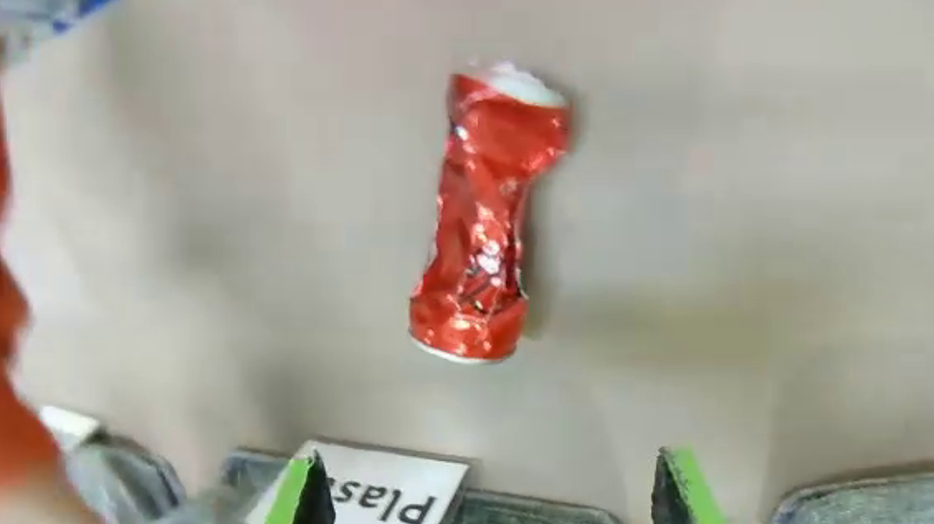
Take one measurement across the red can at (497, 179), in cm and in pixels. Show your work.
Physical size ≈ 12.9 cm
Edge pixels: (464, 361), (517, 70)
Apparent size = √((517 − 464)² + (361 − 70)²) = 296 px
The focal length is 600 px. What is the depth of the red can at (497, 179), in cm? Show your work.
Distance = focal length × physical size / apparent size = 600 × 12.9 / 296 = 26.1 cm
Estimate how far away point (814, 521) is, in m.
0.233
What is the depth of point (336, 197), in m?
0.324
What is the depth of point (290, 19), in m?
0.313
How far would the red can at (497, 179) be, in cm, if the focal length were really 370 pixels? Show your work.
Distance = focal length × physical size / apparent size = 370 × 12.9 / 296 = 16.1 cm
